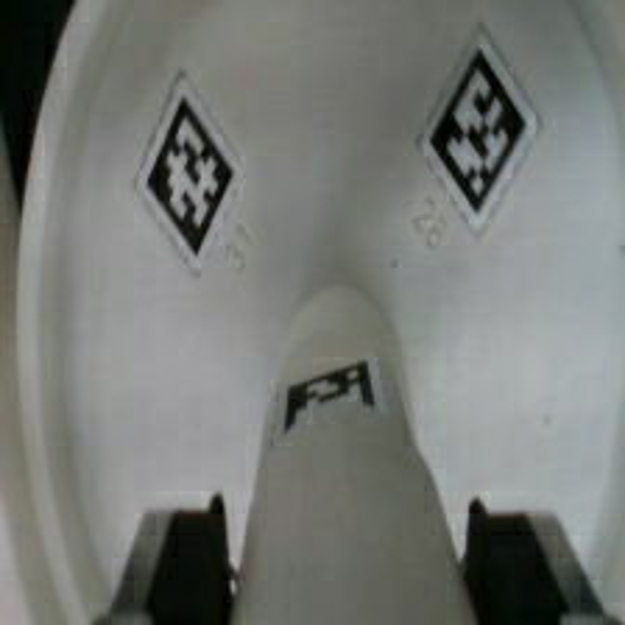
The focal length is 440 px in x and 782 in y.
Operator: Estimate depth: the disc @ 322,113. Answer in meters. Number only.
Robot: 0.138
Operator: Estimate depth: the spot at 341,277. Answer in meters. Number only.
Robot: 0.145
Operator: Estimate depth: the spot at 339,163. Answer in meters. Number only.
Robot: 0.140
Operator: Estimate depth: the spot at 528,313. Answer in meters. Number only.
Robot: 0.142
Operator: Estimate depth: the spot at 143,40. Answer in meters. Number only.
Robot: 0.138
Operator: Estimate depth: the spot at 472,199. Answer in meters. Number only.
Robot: 0.139
